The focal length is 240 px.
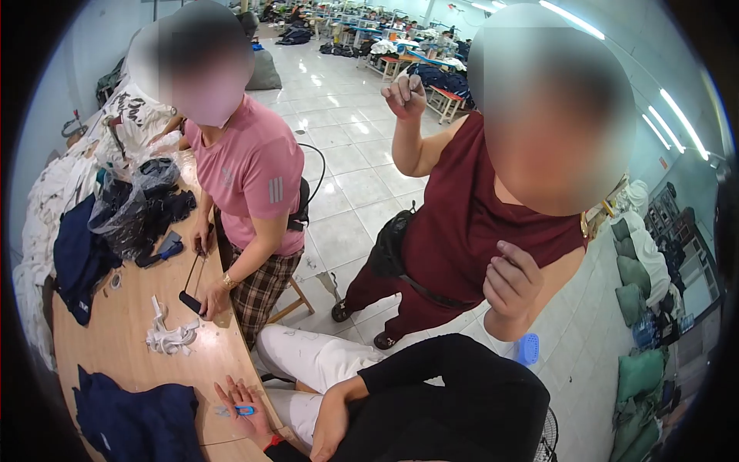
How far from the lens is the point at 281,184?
421 mm

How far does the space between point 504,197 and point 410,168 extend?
281 millimetres

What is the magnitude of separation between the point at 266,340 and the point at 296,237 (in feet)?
1.07

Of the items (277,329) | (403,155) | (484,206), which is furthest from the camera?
(277,329)

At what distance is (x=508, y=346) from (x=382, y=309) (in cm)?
109.9

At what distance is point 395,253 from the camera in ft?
2.03

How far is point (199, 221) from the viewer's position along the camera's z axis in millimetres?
599

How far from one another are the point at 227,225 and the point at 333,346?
45.5 centimetres

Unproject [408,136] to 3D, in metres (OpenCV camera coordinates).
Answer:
(0.083, -0.216, 0.513)

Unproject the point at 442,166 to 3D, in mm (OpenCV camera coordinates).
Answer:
(142, -130, 460)

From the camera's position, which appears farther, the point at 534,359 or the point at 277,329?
the point at 534,359

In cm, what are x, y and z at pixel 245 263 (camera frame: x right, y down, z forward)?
(-31.7, 8.4, 52.5)

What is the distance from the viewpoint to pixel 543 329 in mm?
1835

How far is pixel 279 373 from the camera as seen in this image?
62.2cm

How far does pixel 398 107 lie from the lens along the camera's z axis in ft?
1.41

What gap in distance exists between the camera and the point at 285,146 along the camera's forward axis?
0.40m

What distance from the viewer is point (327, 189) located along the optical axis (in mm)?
2026

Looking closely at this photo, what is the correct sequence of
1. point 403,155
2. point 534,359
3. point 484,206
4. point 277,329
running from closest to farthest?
1. point 484,206
2. point 403,155
3. point 277,329
4. point 534,359

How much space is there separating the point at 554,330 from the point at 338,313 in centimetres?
221.1

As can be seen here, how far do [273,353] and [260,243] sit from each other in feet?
1.12

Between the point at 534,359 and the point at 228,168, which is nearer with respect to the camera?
the point at 228,168

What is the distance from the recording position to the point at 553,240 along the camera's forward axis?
325 millimetres
